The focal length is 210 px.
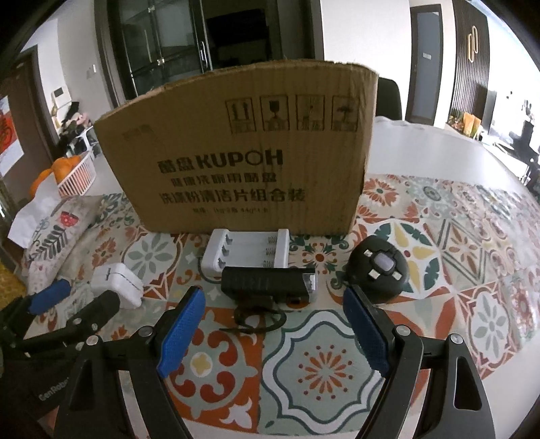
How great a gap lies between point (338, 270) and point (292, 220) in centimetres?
6.0

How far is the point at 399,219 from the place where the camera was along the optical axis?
206 mm

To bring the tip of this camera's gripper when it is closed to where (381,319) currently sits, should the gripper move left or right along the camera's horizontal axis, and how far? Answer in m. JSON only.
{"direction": "right", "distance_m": 0.046}

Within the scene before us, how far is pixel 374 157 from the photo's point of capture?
300mm

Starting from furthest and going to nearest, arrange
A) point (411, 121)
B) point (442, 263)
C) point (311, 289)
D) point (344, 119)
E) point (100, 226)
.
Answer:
point (411, 121), point (100, 226), point (442, 263), point (311, 289), point (344, 119)

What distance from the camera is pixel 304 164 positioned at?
13.9cm

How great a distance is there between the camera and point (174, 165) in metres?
0.15

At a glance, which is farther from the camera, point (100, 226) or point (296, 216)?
point (100, 226)

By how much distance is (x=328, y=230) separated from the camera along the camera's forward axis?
0.19 meters

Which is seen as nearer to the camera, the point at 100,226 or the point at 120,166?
the point at 120,166

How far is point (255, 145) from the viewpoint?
0.13 m

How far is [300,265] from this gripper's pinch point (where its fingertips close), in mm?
57

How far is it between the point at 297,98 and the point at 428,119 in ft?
11.29

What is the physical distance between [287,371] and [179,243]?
0.17m

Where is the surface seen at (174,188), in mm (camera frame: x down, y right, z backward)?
(-39, -87, -166)

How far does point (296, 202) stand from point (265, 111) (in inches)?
3.07

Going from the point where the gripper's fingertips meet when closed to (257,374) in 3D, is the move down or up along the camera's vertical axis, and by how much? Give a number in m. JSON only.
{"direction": "down", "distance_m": 0.064}

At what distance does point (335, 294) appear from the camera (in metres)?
0.16

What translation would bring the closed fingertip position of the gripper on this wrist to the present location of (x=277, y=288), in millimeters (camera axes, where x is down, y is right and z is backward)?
(1, 2, -10)

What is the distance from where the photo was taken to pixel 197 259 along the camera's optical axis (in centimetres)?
19.6

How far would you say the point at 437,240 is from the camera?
0.589 feet

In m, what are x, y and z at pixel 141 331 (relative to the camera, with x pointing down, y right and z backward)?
(0.042, -0.055, -0.068)

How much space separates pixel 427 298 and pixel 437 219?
0.12 m

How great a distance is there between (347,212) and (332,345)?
0.11m

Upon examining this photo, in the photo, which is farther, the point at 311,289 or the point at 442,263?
the point at 442,263

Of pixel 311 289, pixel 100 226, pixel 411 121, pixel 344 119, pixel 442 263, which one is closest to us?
pixel 344 119

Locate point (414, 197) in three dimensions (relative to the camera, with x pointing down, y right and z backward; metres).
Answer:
(-0.048, 0.189, -0.229)
